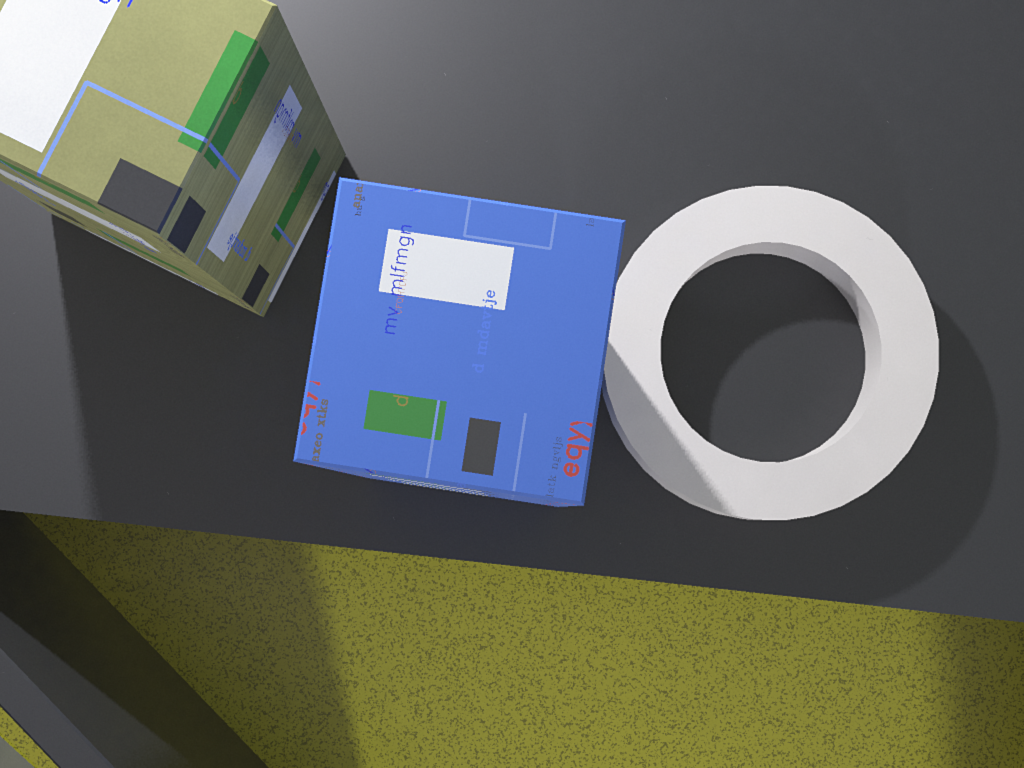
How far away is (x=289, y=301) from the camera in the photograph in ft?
1.834

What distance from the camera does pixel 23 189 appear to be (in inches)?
19.29

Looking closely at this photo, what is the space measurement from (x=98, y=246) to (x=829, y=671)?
0.385m

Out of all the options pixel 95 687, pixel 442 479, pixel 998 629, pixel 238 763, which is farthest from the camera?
pixel 998 629

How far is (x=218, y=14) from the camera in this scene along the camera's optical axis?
0.395 m

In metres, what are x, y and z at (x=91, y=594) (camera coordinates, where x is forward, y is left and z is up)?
(0.708, 0.191, -0.096)

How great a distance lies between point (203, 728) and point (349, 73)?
297mm

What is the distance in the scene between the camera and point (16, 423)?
555 mm

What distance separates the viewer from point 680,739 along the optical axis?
721 mm

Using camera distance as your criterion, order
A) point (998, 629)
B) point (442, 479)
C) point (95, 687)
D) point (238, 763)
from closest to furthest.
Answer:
point (442, 479)
point (95, 687)
point (238, 763)
point (998, 629)

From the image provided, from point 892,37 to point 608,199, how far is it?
0.120 m

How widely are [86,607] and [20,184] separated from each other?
26.9cm

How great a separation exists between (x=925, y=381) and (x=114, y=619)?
0.380 metres

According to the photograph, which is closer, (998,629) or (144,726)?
(144,726)

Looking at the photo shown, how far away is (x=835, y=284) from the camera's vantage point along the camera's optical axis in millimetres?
558

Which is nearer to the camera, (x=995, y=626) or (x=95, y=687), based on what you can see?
(x=95, y=687)

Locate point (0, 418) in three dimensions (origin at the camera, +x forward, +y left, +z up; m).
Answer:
(0.555, 0.182, -0.012)

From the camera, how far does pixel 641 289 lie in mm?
535

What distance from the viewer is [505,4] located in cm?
56.8

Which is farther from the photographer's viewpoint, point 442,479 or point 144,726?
point 144,726

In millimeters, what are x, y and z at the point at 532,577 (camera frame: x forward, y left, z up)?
(727, -10, -90)

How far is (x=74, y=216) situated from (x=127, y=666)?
23.7 cm

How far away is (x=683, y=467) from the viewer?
53.0cm
